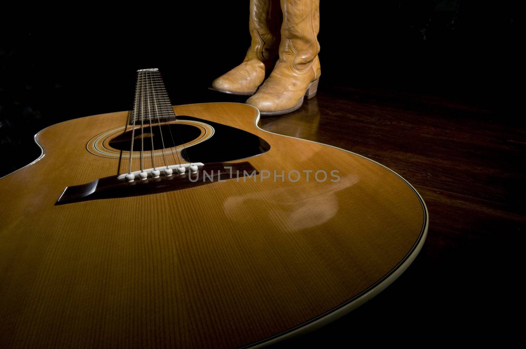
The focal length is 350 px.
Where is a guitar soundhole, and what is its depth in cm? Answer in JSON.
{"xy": [155, 135], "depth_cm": 39.1}
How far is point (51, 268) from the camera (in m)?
0.219
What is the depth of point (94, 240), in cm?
23.6
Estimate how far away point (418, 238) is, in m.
0.239
